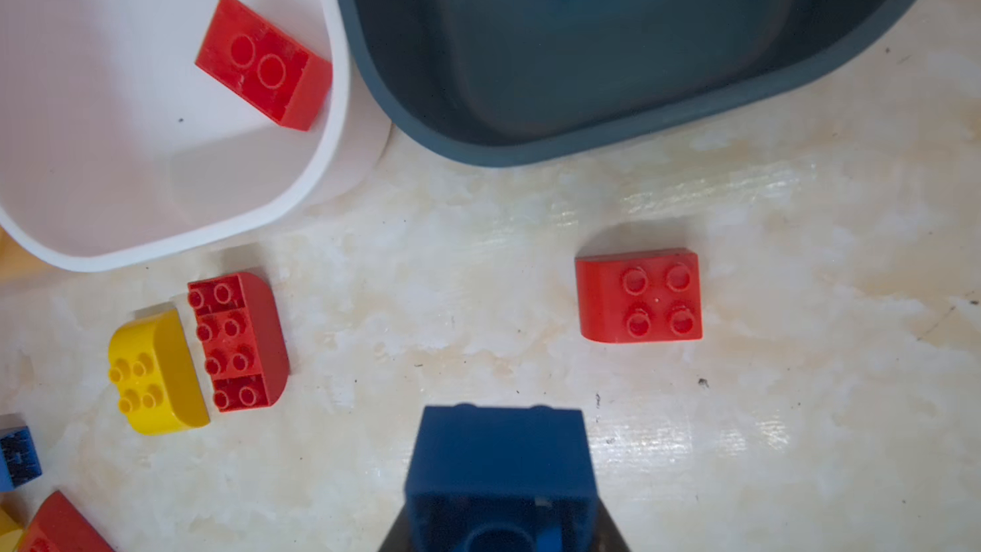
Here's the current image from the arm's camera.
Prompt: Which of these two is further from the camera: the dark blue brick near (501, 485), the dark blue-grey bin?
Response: dark blue-grey bin

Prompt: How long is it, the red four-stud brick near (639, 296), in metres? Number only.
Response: 0.048

